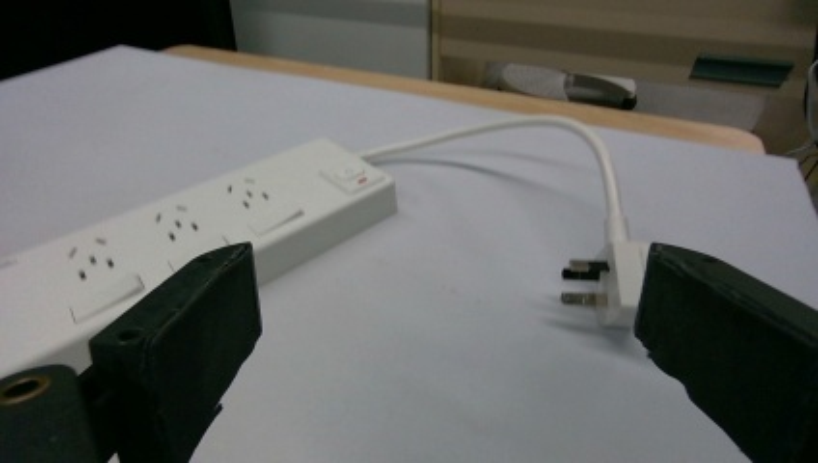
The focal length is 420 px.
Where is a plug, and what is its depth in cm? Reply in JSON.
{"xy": [618, 269], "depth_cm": 18.5}
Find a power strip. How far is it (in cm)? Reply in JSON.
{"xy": [294, 203], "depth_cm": 24.8}
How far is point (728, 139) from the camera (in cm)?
38.9
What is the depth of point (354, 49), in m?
1.520
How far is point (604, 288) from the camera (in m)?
0.197
